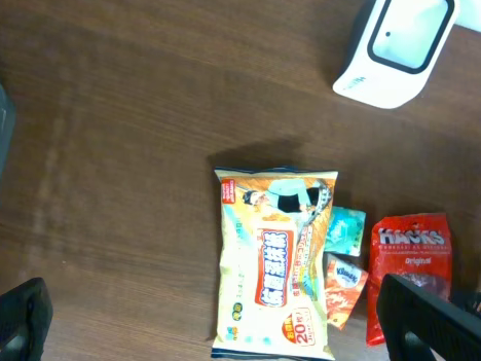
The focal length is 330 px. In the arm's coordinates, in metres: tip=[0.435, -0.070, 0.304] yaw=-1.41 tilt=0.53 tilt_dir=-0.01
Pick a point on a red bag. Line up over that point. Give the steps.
Red bag: pixel (411, 238)
Going straight down, the gripper lands at: (191, 220)
Error right in the picture: about 0.265 m
Error up in the picture: about -0.021 m
Picture right, in the arm's axes = (cos(yaw), sin(yaw)) = (cos(-1.41), sin(-1.41)) = (0.160, -0.987)
Picture up, in the arm's axes = (-sin(yaw), cos(yaw)) = (0.987, 0.160)
Move = error right * picture right + error up * picture up = 0.265 * (0.160, -0.987) + (-0.021) * (0.987, 0.160) = (0.022, -0.265) m
Target = tip + move = (0.435, -0.070) + (0.022, -0.265) = (0.457, -0.335) m
Length of the move = sqrt(0.022^2 + (-0.265)^2) = 0.266 m
Lined up to begin with (within 0.02 m)? 0.266 >= 0.02, so no
